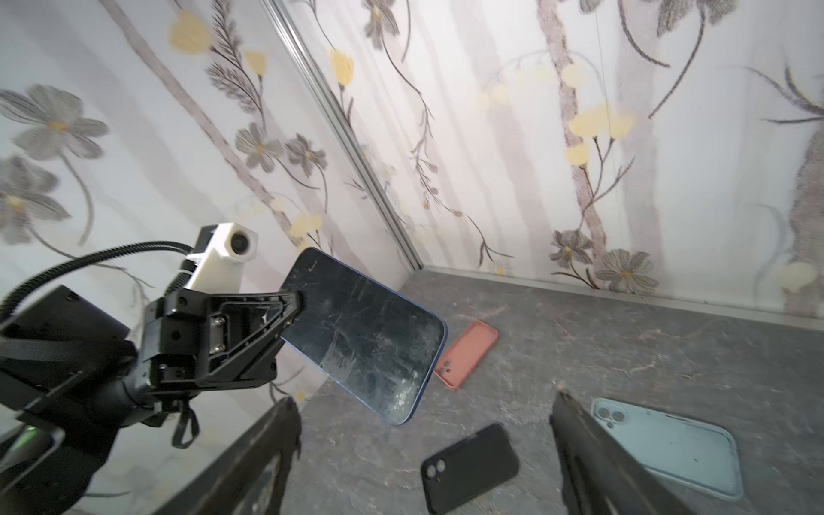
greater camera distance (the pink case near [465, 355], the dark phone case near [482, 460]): the pink case
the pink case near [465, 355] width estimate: 2.6 inches
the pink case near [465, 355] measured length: 5.8 inches
